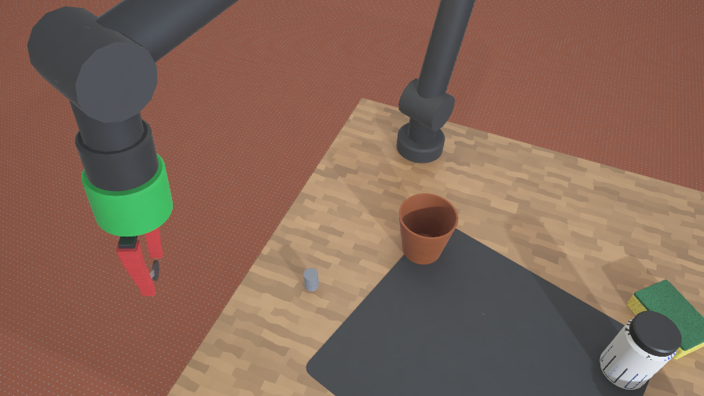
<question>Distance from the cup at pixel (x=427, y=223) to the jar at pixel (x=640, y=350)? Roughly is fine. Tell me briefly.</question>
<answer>I get 35 cm.</answer>
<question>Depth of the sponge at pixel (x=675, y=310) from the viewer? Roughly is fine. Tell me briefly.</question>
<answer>The camera is 77 cm from the sponge at pixel (x=675, y=310).</answer>
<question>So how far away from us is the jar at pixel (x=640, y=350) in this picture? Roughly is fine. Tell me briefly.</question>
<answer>66 cm or so.</answer>
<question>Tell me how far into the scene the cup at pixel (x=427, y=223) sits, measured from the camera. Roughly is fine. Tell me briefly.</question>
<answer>87 cm or so.</answer>
